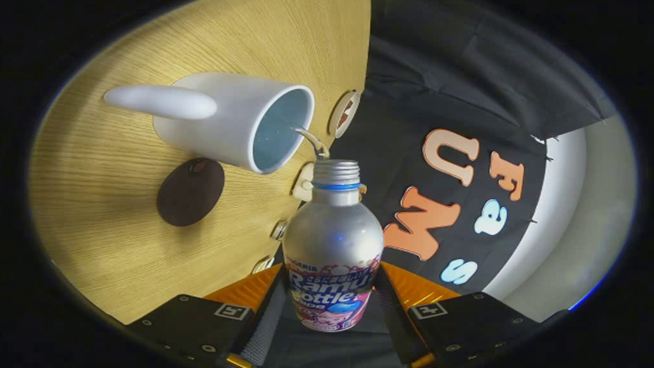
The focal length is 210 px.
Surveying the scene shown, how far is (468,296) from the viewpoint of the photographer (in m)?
0.069

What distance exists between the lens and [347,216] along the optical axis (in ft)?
0.368

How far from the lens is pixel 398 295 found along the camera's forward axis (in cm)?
9.1

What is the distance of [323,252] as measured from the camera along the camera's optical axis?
10.4 centimetres

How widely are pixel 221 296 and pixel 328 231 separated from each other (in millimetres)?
75

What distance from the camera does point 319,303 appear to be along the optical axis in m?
0.113

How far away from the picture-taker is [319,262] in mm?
105

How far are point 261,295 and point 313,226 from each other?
0.054m

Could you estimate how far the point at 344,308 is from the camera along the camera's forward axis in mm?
115

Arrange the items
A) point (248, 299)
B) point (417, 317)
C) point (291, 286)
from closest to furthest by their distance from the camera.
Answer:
point (417, 317) < point (248, 299) < point (291, 286)

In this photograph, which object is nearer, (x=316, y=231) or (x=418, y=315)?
(x=418, y=315)

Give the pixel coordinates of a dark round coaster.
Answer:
(190, 192)

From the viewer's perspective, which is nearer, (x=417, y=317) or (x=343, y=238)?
(x=417, y=317)

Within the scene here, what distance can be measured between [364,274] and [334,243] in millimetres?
33

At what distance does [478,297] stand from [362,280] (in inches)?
2.86

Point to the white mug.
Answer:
(237,120)

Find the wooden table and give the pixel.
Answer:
[103, 196]

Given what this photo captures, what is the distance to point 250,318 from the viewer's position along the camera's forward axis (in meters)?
0.066

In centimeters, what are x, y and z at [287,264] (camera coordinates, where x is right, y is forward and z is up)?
(-2.5, 12.0, -5.8)

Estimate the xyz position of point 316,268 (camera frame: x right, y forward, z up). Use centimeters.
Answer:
(-0.6, 10.6, -5.4)
